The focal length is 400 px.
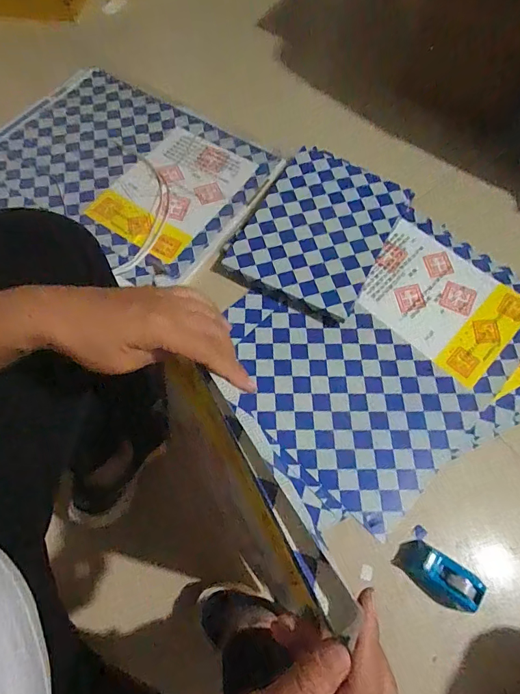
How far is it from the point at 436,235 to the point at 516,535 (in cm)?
66.4

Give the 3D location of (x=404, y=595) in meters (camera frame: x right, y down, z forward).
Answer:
(0.237, 0.409, 0.660)

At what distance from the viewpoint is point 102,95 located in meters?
1.155

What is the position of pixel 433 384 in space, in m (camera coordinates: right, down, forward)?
(0.352, 0.076, 0.814)

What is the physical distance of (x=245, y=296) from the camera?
2.883 ft

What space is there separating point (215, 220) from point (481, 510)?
0.825 m

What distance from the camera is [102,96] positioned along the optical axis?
1.152 m

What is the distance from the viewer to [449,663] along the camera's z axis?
62.7 cm

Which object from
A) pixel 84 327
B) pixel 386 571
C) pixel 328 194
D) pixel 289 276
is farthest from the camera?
pixel 328 194

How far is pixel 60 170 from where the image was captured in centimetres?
102.5

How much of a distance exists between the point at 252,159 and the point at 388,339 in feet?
1.887

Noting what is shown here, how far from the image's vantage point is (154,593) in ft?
2.175

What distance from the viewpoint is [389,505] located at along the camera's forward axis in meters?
0.724

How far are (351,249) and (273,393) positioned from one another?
1.216 ft

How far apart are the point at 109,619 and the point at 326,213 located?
90.3cm

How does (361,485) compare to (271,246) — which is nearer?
(361,485)

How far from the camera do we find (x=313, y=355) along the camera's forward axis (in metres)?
0.842

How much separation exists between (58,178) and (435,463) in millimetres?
1099

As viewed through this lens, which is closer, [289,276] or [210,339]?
[210,339]

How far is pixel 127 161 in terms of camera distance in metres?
1.048

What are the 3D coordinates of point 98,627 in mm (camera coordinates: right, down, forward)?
(-256, 446, 636)

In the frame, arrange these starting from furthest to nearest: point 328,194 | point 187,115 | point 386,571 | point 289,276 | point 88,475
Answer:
point 187,115
point 328,194
point 289,276
point 386,571
point 88,475

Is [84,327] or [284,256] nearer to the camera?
[84,327]
